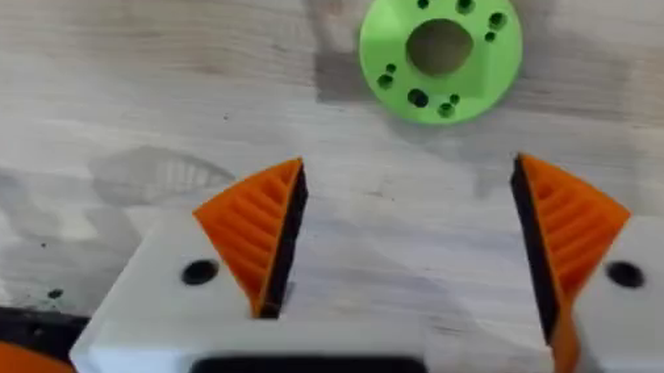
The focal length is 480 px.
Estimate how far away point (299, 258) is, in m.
0.370
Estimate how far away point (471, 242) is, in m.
0.349
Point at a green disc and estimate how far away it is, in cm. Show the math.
Position in the image: (442, 1)
Edges: (360, 43), (521, 43)
Span in pixels = 521 − 360 = 161 px
True span ≈ 8.7 cm
Depth = focal length × true span ÷ span in pixels = 480 × 8.7 ÷ 161 = 25.9 cm
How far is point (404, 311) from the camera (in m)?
0.388
